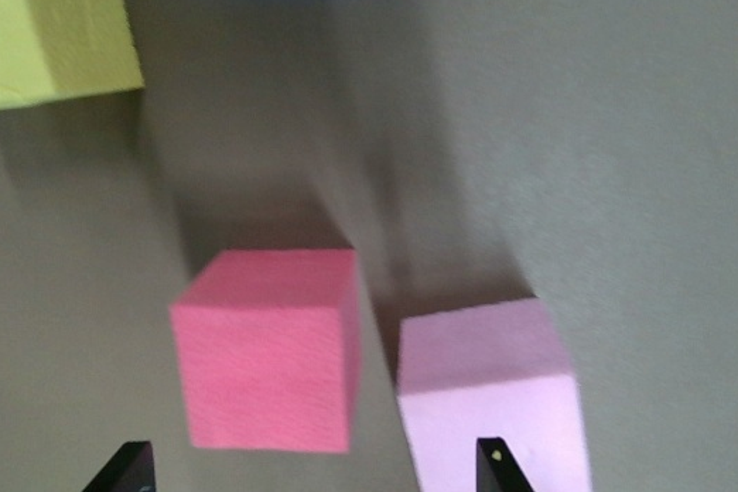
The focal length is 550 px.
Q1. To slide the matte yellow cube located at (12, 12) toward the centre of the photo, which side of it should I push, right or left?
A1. Left.

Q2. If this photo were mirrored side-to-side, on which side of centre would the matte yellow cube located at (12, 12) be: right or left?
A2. Right.

